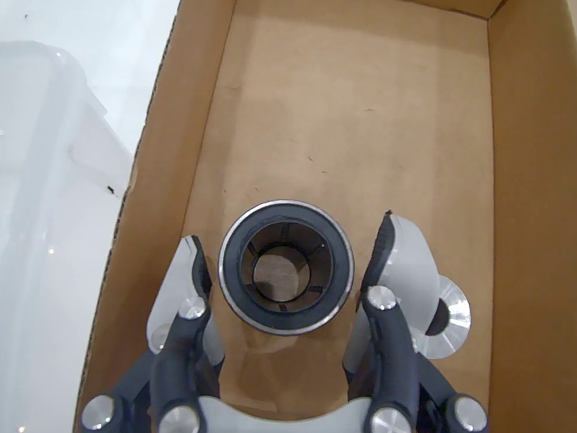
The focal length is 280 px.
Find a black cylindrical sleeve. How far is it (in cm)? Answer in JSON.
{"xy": [234, 279], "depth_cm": 10.3}
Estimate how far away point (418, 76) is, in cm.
20.5
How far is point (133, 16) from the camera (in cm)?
20.7
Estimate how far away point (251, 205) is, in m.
0.18
